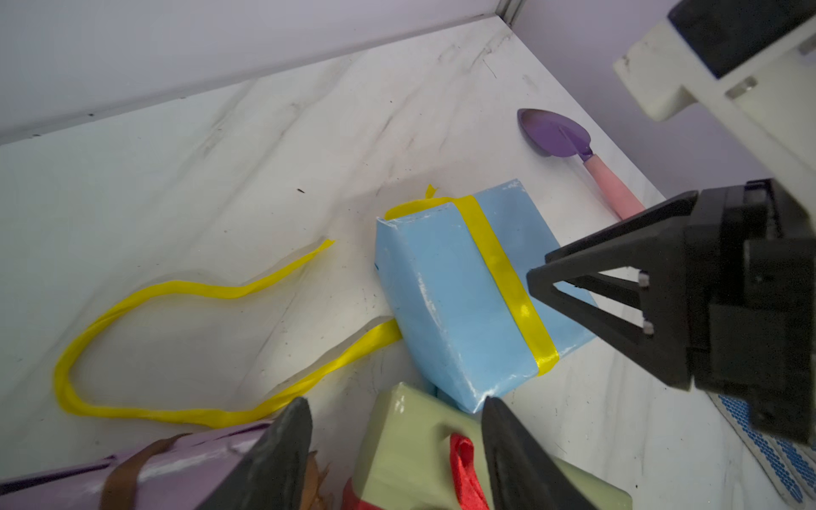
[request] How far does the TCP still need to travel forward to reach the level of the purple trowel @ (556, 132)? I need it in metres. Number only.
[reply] 0.338
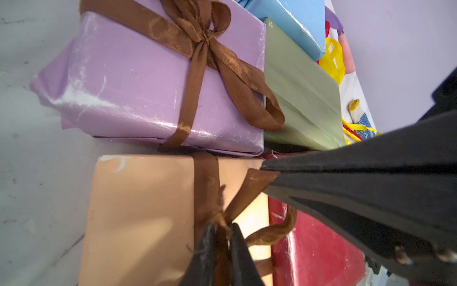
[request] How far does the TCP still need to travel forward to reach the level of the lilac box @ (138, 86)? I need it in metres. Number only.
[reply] 0.034
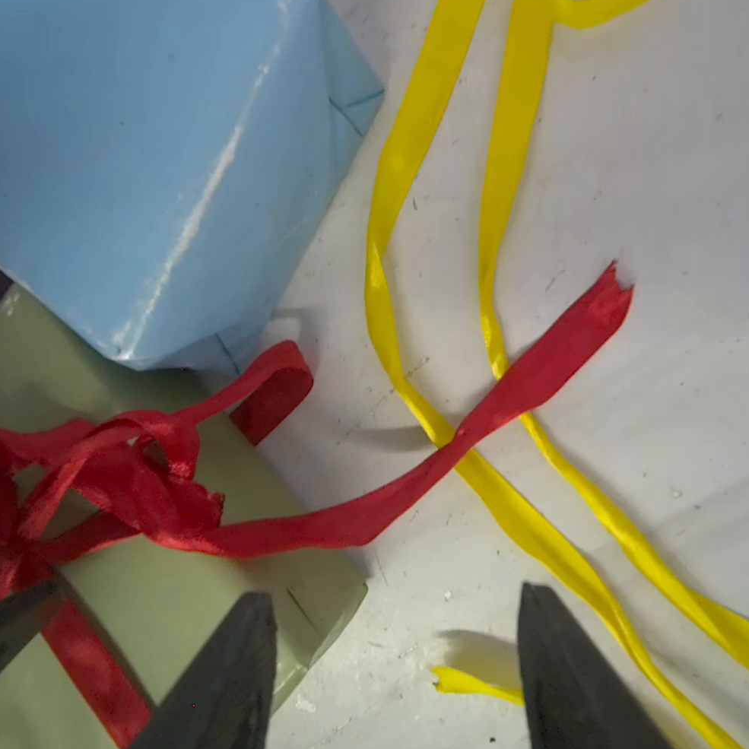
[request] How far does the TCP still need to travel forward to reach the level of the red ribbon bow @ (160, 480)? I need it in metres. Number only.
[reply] 0.063
